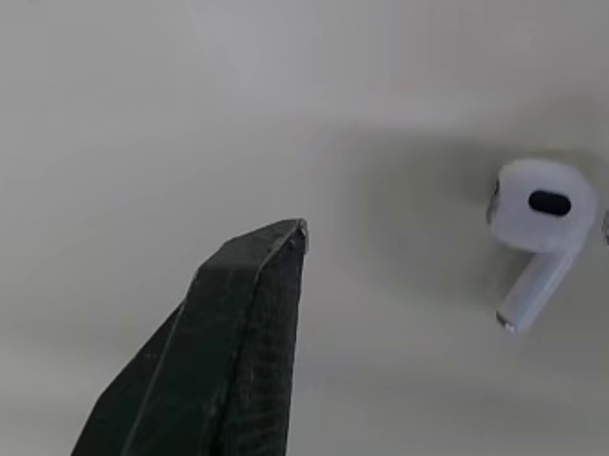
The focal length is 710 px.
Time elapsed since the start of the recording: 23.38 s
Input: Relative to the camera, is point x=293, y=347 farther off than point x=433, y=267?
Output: No.
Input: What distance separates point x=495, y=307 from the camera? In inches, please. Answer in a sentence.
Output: I'd estimate 4.7 in.
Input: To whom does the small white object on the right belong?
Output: The photo cannot tell.
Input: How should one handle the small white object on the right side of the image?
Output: Grip it gently and keep it dry.
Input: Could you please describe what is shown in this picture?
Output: A white wireless earbud lies on a pale, plain surface to the right of a dark gripper finger, with a sliver of another item at the right edge.
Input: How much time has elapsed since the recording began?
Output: The elapsed time is 23.38 seconds.
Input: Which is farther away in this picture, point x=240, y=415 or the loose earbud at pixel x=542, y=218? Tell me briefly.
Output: The loose earbud at pixel x=542, y=218, I'd say.
